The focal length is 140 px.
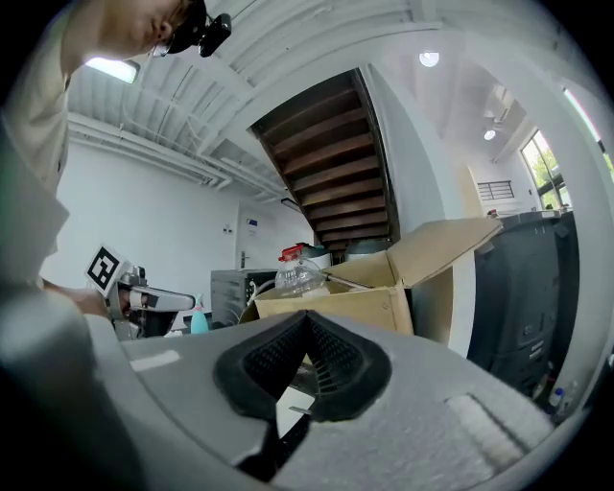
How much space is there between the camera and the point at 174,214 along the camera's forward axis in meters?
1.640

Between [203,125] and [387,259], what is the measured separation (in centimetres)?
228.6

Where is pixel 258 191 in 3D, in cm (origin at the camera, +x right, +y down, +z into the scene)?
(-108.3, -108.7, 299.9)

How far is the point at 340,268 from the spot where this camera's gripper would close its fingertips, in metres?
0.790

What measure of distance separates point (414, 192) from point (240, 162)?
91.65 inches

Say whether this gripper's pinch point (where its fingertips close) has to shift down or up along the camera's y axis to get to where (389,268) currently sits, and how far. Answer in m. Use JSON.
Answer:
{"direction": "down", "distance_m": 0.103}

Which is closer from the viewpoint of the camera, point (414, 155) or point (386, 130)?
point (414, 155)

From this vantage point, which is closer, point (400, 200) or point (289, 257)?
point (289, 257)

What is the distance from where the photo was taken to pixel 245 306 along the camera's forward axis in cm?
75.8

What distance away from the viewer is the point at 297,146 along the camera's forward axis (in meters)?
1.482

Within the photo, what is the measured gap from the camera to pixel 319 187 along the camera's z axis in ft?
6.230

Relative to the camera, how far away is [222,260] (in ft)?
7.303

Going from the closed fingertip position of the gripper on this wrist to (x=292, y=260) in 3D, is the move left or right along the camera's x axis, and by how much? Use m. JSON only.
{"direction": "left", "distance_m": 0.069}

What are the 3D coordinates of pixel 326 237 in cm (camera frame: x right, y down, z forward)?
(33.3, -6.0, 254.5)

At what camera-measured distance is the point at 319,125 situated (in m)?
1.297

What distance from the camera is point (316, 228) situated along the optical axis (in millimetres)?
2454

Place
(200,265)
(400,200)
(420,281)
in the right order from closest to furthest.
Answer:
(420,281)
(400,200)
(200,265)

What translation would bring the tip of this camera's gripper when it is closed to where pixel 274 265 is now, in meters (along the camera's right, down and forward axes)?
(-0.738, 0.499, 3.085)

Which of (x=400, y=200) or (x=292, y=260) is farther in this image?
(x=400, y=200)

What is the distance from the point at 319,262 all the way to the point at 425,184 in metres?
1.103

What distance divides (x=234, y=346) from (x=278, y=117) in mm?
1920

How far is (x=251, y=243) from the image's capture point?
279.9 cm

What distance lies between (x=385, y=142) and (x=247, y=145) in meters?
1.696

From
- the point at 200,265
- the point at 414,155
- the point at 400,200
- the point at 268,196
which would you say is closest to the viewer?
the point at 414,155

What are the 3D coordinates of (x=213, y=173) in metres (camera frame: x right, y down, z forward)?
(-1.370, -0.983, 1.773)

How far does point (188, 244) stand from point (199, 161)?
3.908ft

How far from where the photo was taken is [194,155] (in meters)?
1.644
